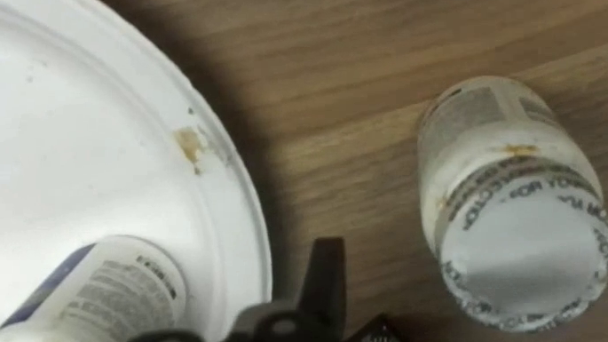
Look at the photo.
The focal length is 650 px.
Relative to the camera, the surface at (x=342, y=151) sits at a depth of 22.5 centimetres.
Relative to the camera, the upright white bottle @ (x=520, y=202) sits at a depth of 13.6 centimetres.
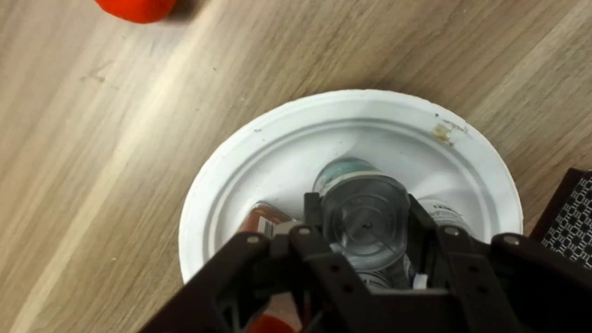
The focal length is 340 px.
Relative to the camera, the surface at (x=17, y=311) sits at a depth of 27.0 centimetres.
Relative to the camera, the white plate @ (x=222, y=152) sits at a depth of 19.2 centimetres.
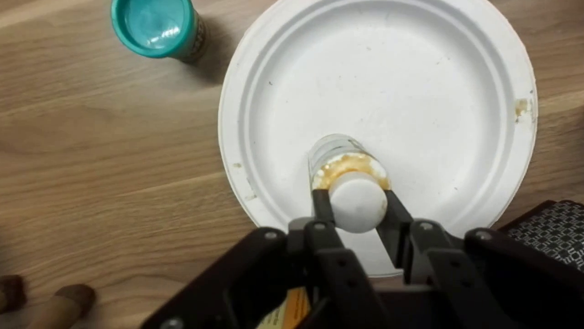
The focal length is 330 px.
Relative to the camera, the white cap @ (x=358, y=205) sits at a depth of 15.0 centimetres.
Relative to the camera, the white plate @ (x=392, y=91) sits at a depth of 24.5 centimetres.
